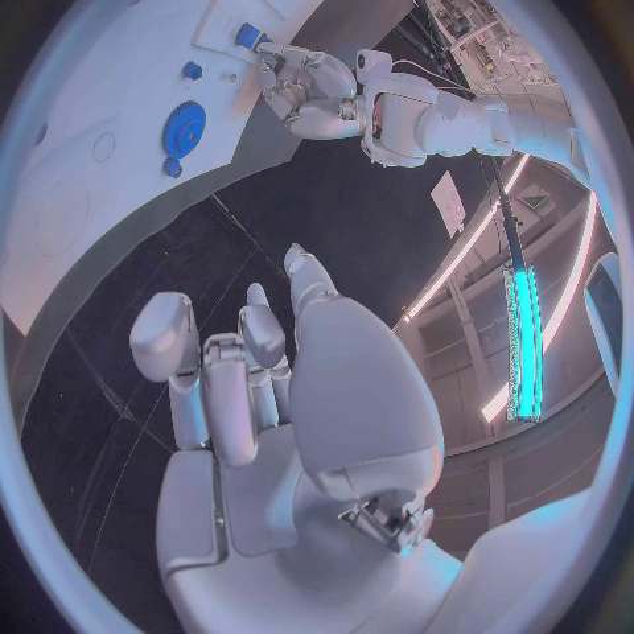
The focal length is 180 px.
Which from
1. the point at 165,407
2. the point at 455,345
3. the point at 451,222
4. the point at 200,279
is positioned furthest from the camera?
the point at 455,345

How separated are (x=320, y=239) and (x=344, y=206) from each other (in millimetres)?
191

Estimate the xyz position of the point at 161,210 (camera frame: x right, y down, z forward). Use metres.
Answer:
(-0.233, -0.132, 0.200)

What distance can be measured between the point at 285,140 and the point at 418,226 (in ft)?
2.851

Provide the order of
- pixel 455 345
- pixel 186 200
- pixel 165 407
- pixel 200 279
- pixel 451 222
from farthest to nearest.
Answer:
pixel 455 345
pixel 451 222
pixel 200 279
pixel 165 407
pixel 186 200

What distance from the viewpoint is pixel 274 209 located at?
843mm

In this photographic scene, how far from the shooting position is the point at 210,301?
2.319 ft

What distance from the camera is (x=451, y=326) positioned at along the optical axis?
2186 millimetres

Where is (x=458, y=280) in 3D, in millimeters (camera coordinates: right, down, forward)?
(2315, -448, 2218)

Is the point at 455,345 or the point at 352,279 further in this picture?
the point at 455,345

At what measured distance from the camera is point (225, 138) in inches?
8.71

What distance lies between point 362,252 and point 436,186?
61.9cm

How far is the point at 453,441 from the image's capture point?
1779 mm

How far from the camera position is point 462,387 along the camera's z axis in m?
1.932

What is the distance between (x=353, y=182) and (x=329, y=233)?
0.253 m

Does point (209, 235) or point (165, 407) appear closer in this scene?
point (165, 407)

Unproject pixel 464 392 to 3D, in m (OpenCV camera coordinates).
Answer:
(2.179, 0.877, 1.903)

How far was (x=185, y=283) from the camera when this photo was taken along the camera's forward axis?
640 millimetres

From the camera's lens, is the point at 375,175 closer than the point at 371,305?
Yes

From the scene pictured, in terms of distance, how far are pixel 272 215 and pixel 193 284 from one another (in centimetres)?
47.4

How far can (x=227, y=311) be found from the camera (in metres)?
0.750

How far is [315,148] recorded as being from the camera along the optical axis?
728mm

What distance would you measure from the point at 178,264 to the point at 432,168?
4.679 feet
